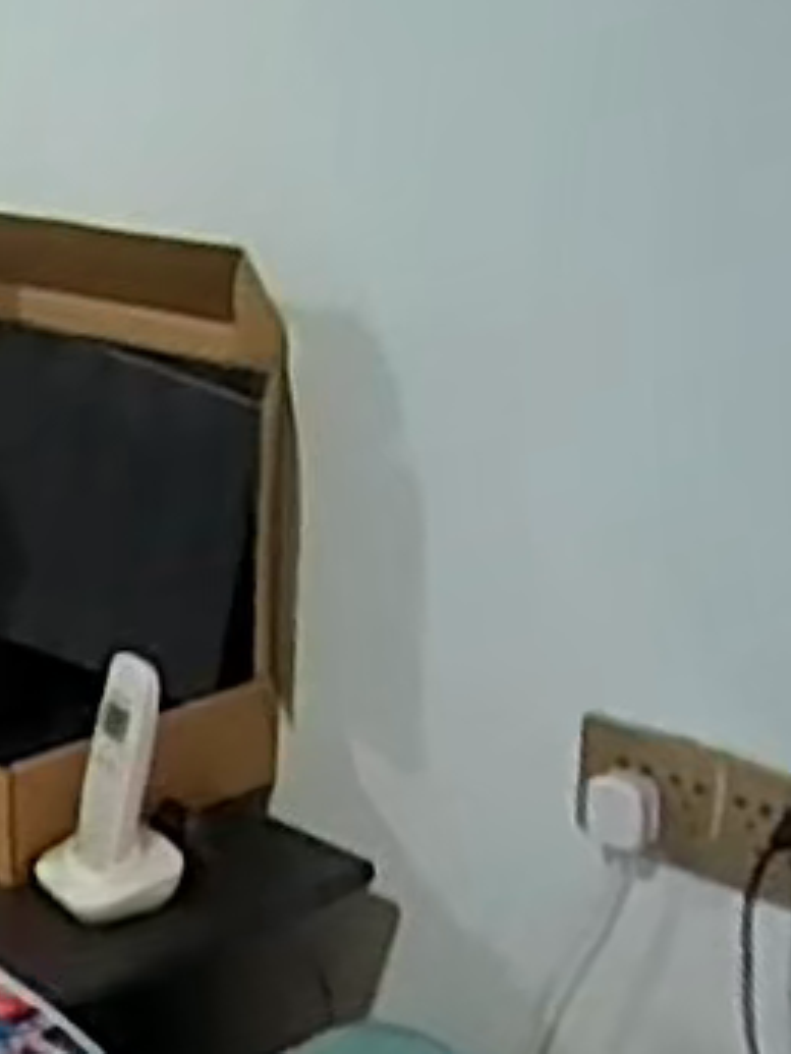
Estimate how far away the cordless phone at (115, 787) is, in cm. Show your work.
Opposite edges: (156, 667), (65, 911)
Physical size across the view ≈ 16.9 cm
Size in the image = sqrt((156 - 65)^2 + (911 - 667)^2) = 260 px
Focal length ≈ 1890 px
Depth = focal length * physical size / size in the image = 1890 * 16.9 / 260 = 122.8 cm
